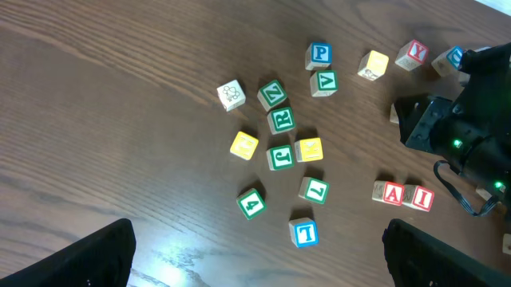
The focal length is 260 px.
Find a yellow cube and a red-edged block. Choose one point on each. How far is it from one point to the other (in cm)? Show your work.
Yellow cube: at (245, 143), depth ≈ 35.1 cm
Red-edged block: at (419, 196), depth ≈ 37.1 cm
Difference across the image ≈ 26.2 cm
Depth difference = 37.1 − 35.1 = 2.0 cm
Straight-line distance = √(difference across the image² + depth difference²) = √(26.2² + 2.0²) = 26.3 cm
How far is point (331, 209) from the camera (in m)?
0.386
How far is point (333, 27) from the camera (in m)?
0.417
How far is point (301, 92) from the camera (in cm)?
39.9
